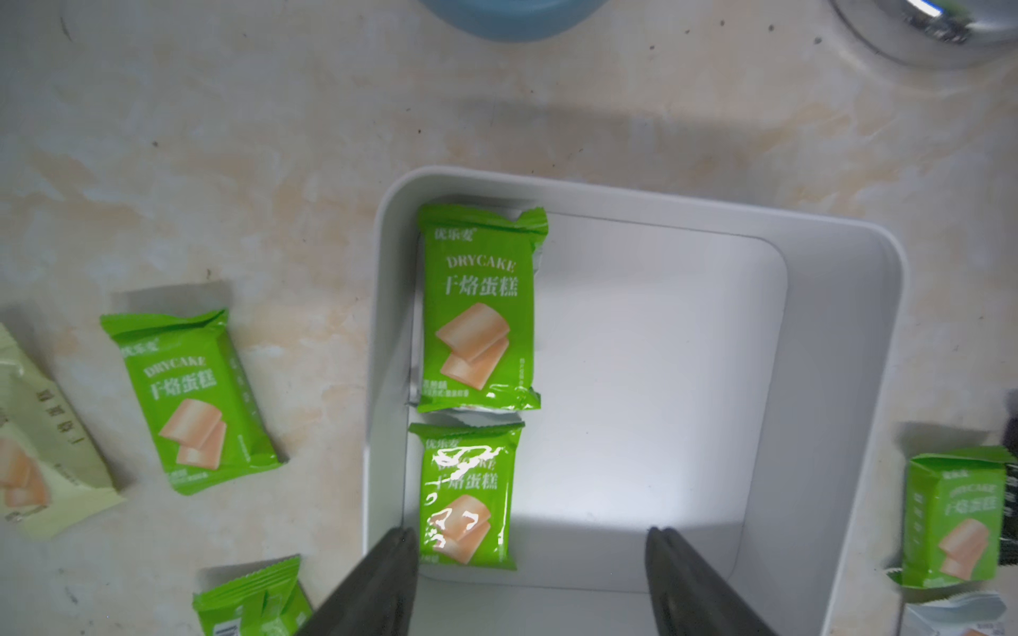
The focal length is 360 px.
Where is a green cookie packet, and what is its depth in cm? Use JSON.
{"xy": [468, 462], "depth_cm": 15.5}
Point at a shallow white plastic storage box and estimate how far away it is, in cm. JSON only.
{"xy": [719, 314], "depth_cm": 17.5}
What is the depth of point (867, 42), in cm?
15.5
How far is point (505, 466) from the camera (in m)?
0.157
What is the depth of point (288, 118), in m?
0.156
